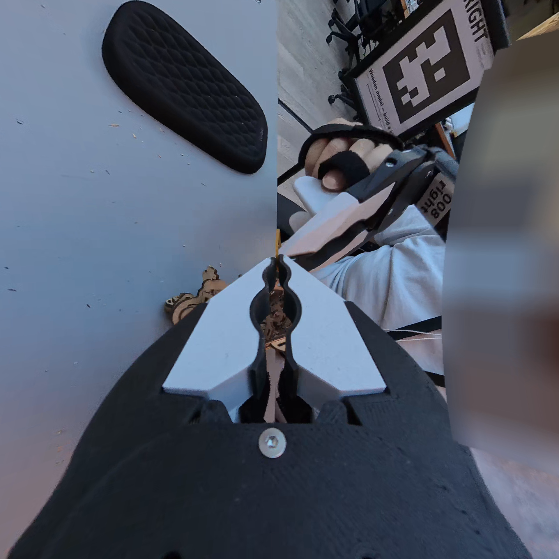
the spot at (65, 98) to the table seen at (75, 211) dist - 9.5 cm
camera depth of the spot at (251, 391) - 7.3 cm
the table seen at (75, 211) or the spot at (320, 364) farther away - The table seen at (75, 211)
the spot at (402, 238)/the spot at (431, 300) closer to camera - The spot at (431, 300)
